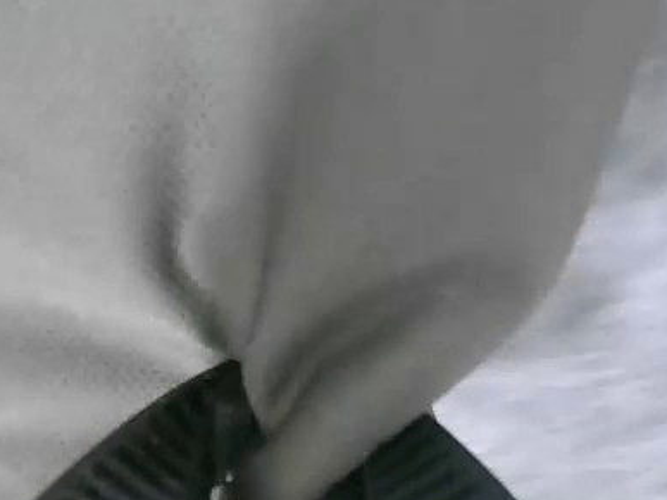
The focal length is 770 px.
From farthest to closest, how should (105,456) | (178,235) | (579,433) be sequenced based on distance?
1. (579,433)
2. (178,235)
3. (105,456)

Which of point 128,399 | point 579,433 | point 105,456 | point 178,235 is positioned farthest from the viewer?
point 579,433

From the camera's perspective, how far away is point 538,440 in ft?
0.545

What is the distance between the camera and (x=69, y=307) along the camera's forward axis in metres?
0.131

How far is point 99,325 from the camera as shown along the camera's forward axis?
13.3 centimetres

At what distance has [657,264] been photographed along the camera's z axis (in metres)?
0.139

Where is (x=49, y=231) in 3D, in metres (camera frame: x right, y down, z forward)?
(-0.045, -0.003, 0.122)

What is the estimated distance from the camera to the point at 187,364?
0.137 metres

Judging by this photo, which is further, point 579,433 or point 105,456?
point 579,433

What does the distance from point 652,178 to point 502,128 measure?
33 mm

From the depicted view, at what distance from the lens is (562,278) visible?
0.462ft

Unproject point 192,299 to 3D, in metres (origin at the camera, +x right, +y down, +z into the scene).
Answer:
(-0.023, 0.008, 0.128)

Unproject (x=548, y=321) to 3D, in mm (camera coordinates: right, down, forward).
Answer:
(41, 14, 147)

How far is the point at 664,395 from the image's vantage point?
0.516 feet

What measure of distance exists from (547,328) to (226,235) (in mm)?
66

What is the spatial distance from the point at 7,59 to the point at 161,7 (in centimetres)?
2.3

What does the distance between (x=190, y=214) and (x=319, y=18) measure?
0.119 feet

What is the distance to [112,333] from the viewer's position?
0.439 feet

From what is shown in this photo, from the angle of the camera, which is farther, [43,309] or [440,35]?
[43,309]

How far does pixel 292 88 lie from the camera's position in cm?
11.0

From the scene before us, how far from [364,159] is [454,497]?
0.048m

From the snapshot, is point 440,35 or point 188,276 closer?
point 440,35

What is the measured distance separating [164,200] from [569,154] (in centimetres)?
6.2
